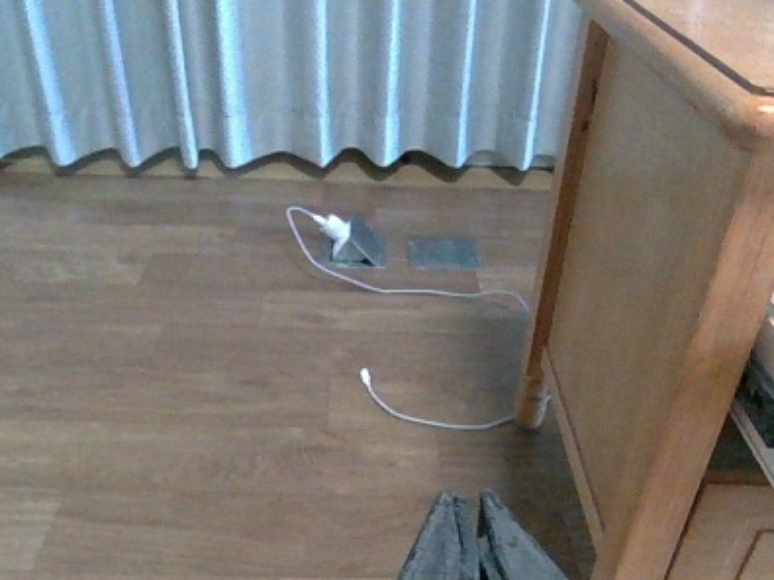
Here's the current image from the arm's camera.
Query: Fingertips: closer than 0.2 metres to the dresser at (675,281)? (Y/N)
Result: N
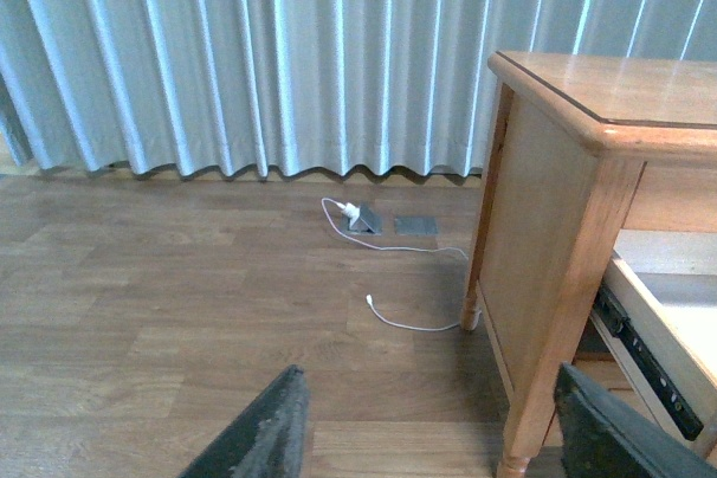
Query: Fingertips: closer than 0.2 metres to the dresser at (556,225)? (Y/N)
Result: N
